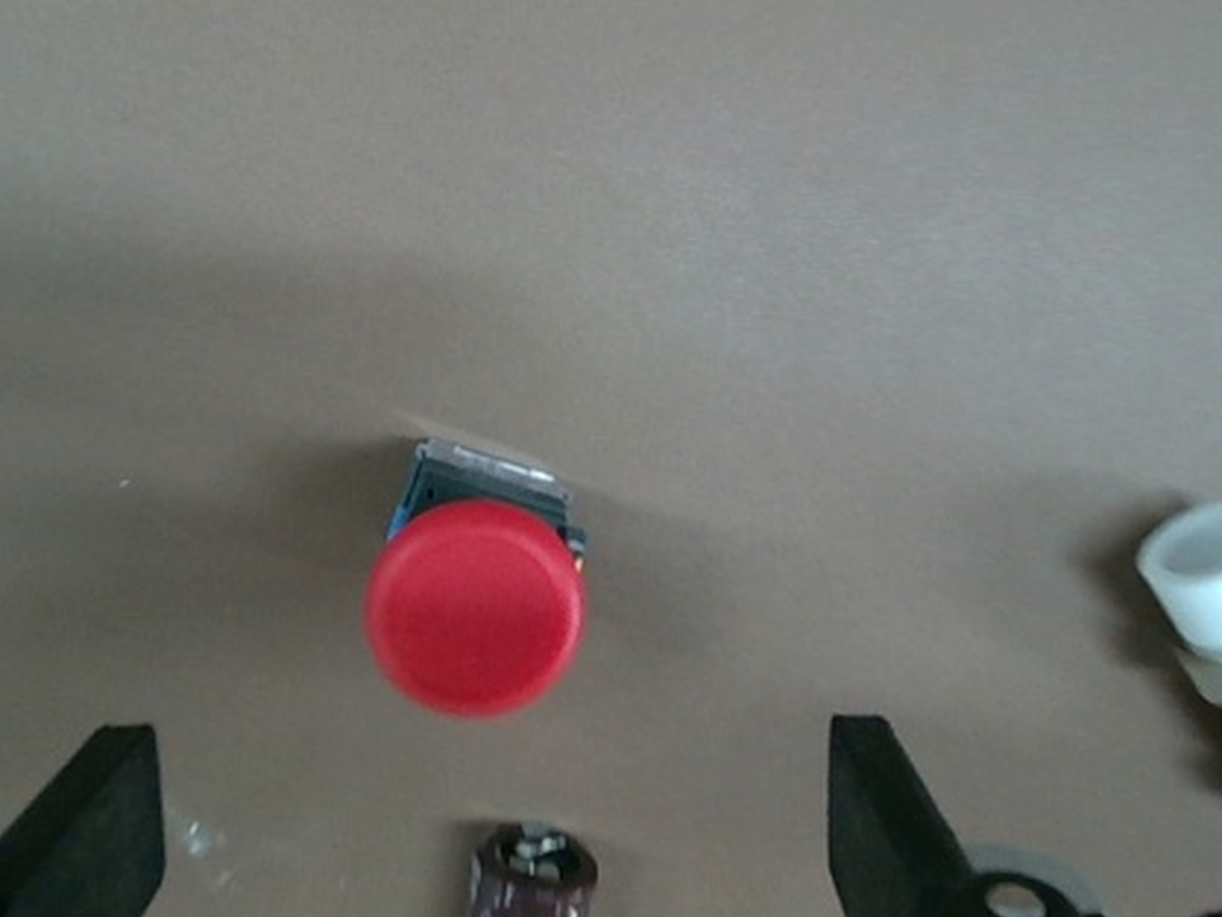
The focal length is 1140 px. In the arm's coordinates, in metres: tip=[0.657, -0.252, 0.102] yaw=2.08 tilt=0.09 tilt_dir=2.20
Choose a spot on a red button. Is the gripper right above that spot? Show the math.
Red button: pixel (476, 590)
Where the gripper would land: (496, 663)
Error right in the image: about -0.003 m
Error up in the image: about 0.013 m
Image right, in the arm's axes = (cos(yaw), sin(yaw)) = (cos(2.08), sin(2.08)) = (-0.487, 0.873)
Image up, in the arm's axes = (-sin(yaw), cos(yaw)) = (-0.873, -0.487)
Move = error right * image right + error up * image up = -0.003 * (-0.487, 0.873) + 0.013 * (-0.873, -0.487) = (-0.010, -0.009) m
New position = tip + move = (0.657, -0.252) + (-0.010, -0.009) = (0.647, -0.261) m
Length of the move = sqrt((-0.010)^2 + (-0.009)^2) = 0.013 m
Lined up (within 0.02 m)? 0.013 < 0.02, so yes
